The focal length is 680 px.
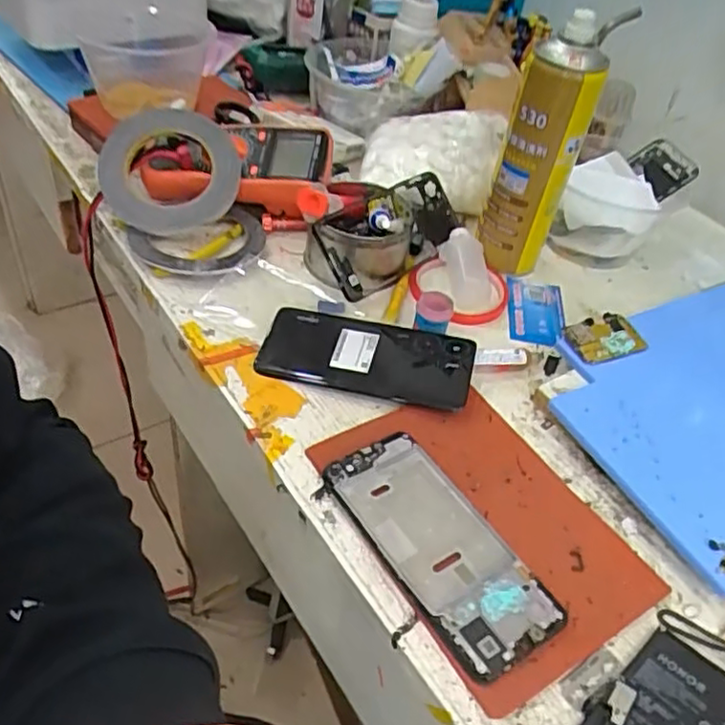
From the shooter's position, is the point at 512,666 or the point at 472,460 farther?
the point at 472,460

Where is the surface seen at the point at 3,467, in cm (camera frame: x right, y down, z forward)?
(-15.7, 4.6, 29.7)

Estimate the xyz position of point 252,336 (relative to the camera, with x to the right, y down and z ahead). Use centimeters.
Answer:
(-8.8, -2.1, 54.6)

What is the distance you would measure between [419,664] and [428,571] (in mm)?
54

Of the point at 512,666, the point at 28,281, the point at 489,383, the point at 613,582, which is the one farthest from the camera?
the point at 28,281

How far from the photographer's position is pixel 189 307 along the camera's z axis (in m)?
0.566

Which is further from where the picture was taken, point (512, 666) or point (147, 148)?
point (147, 148)

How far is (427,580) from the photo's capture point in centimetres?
40.9

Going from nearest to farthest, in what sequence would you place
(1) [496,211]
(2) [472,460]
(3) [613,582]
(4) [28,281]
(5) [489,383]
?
(3) [613,582] → (2) [472,460] → (5) [489,383] → (1) [496,211] → (4) [28,281]

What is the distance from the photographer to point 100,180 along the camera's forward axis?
0.661m

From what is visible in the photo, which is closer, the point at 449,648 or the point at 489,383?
the point at 449,648

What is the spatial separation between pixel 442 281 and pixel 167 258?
0.243 meters

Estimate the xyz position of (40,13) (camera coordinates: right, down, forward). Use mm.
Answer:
(-382, -414, 806)

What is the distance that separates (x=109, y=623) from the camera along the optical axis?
0.240 metres

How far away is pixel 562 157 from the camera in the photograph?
560mm

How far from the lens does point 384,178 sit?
0.712 meters

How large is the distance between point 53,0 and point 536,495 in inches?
31.94

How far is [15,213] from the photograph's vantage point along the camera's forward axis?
1578 millimetres

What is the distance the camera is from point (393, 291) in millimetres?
597

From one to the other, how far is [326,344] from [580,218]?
30.6 cm

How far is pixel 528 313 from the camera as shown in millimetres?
623

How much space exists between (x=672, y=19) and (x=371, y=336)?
1.845 ft

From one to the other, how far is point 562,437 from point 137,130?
0.502 metres
